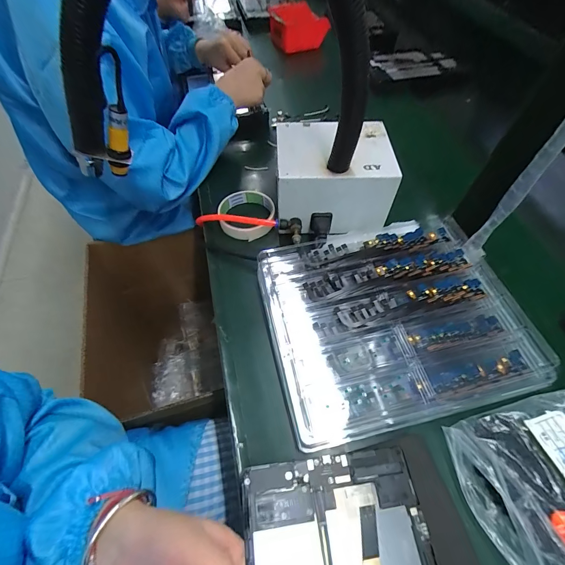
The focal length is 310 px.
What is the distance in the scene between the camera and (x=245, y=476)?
26.6 cm

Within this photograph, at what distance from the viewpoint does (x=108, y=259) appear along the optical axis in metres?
0.901

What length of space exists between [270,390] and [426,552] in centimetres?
19.5

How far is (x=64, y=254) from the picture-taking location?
3.813ft

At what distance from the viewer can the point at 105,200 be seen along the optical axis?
582mm

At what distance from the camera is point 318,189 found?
1.321ft

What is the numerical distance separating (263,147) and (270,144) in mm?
16

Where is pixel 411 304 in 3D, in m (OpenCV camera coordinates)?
(0.149, 0.025, 0.357)

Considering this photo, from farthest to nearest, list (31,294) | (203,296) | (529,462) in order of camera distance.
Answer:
(31,294) → (203,296) → (529,462)

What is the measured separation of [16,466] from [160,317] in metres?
0.738

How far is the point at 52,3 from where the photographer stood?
31.2 cm

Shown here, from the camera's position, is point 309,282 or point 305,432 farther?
point 309,282

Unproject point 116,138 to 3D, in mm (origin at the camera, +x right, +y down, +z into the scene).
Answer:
(-163, -142, 306)

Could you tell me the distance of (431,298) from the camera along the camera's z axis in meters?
0.361

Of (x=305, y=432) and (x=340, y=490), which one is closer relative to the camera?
(x=340, y=490)

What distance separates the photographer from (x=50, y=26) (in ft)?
1.086

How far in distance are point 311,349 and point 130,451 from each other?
0.201m

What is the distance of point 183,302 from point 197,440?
54.8cm

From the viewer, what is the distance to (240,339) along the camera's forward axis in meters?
0.377

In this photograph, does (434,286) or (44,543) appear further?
(434,286)

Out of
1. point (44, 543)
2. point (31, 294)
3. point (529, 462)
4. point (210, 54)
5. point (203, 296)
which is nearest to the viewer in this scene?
point (44, 543)

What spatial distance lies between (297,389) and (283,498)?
9.3 centimetres

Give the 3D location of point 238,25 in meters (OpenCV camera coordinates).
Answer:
(-0.127, -0.731, 0.885)
